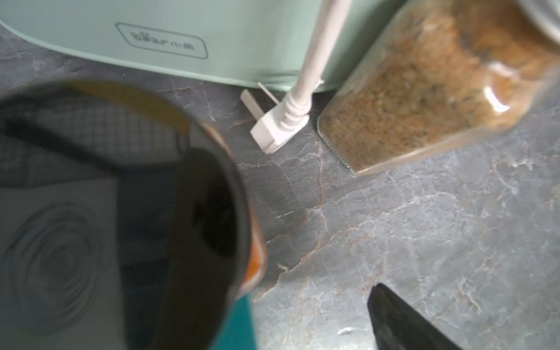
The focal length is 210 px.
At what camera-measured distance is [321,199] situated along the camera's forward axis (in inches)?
5.52

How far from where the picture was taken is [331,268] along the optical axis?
135mm

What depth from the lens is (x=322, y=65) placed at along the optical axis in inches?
2.63

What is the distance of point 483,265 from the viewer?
5.97 inches

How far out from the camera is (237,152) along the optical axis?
5.35 inches

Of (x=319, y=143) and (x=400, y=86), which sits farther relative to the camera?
(x=319, y=143)

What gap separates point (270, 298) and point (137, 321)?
0.072 m

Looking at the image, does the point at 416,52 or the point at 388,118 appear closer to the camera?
the point at 416,52

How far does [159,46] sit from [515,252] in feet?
0.854

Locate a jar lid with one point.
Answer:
(106,213)

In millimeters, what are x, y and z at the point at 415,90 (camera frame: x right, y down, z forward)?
(46, -27, 74)

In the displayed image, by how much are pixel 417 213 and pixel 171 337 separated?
15.8 centimetres

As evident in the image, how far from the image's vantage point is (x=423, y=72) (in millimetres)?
68

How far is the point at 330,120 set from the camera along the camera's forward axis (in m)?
0.125

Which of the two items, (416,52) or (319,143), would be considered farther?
(319,143)

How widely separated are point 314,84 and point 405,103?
0.036m

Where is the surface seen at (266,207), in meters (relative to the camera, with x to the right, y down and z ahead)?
(-0.009, 0.020, 0.134)

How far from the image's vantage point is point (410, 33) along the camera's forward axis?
0.216 feet
